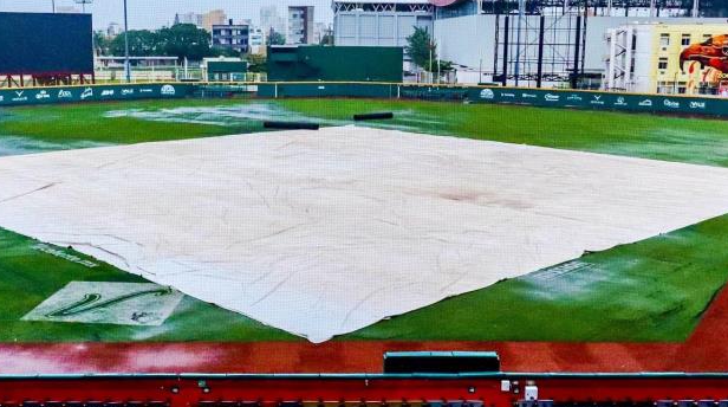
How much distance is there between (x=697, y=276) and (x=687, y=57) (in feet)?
189

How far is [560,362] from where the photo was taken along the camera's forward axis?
625 inches

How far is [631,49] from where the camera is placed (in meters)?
77.7

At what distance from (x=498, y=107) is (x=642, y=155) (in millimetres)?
27643

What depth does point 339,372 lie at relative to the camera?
1530cm

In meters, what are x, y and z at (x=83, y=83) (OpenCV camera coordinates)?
(-24.38, -10.42, 70.57)

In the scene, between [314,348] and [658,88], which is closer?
[314,348]

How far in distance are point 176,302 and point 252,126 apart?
114 feet

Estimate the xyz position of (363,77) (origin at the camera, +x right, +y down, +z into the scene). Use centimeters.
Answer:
(-6, -1192, 7753)

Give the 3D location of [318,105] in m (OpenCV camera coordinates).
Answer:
(-3.80, -8.14, 68.23)

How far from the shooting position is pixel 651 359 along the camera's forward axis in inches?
635

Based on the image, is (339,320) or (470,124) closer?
(339,320)

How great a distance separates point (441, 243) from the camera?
23.5 metres

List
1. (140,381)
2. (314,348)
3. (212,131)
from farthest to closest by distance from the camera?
(212,131)
(314,348)
(140,381)

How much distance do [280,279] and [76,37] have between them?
54.0 m

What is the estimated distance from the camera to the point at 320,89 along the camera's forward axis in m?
76.1

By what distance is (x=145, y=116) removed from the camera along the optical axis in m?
58.4

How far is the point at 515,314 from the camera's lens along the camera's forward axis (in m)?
18.4

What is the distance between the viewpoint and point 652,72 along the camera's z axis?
245ft

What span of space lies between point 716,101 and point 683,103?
2.68 metres

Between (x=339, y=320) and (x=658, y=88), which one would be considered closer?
(x=339, y=320)

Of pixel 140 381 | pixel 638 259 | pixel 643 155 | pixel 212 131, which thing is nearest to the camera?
pixel 140 381

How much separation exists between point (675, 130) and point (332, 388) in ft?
148
